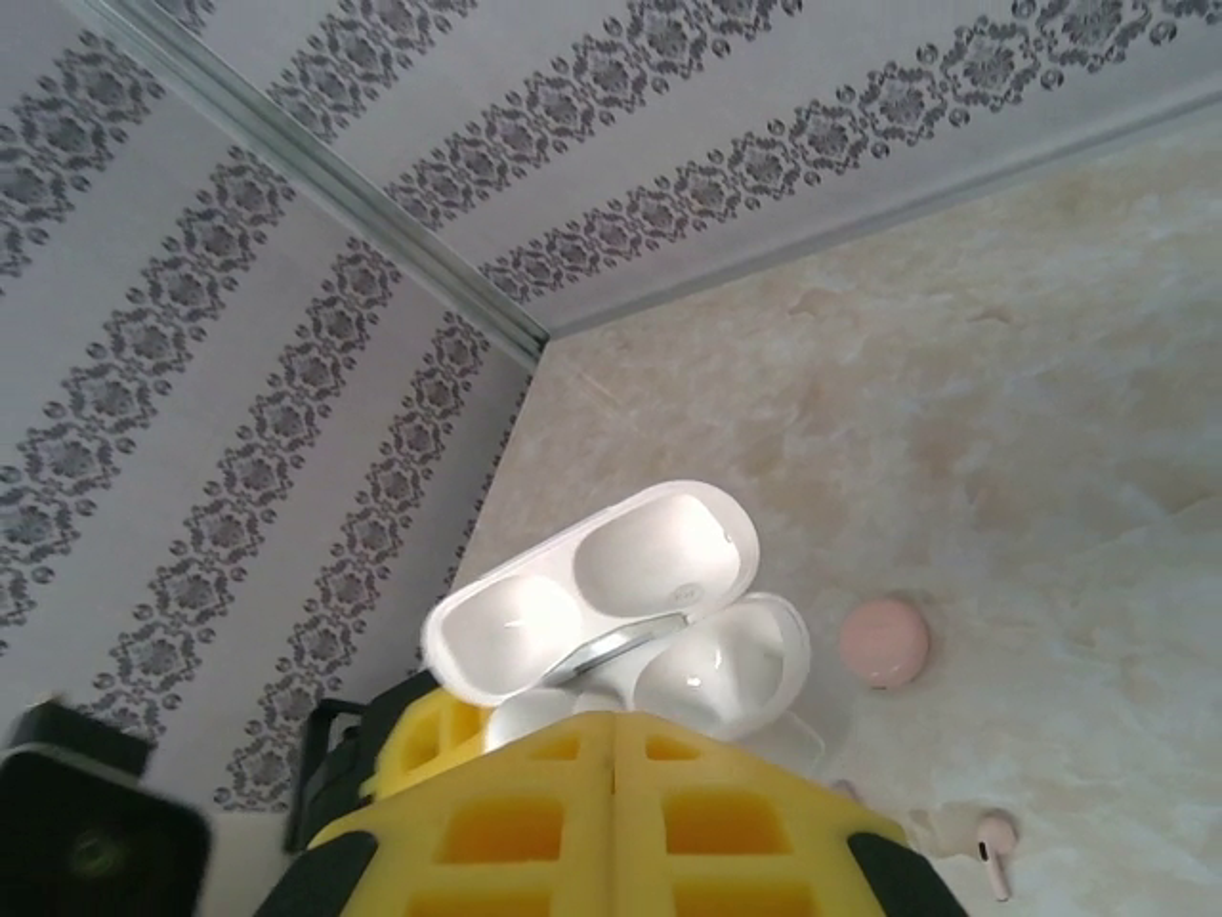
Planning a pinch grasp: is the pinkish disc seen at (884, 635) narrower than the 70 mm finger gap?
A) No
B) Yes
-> B
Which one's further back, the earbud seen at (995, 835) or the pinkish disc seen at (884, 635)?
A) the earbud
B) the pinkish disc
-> B
